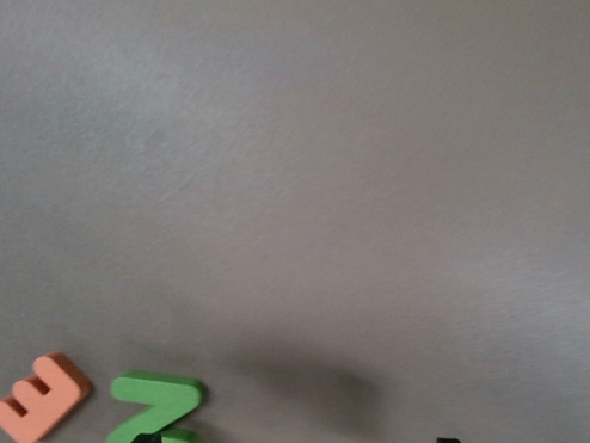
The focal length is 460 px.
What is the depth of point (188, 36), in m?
0.163
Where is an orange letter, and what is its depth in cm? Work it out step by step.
Position in the image: (42, 399)
Edges: (6, 432), (73, 366)
Size in the image = √((73 − 6)² + (432 − 366)²) = 94 px
Physical size ≈ 3.4 cm
Depth = focal length × physical size / size in the image = 460 × 3.4 / 94 = 16.6 cm
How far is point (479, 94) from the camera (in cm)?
16.6
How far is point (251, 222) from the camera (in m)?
0.169
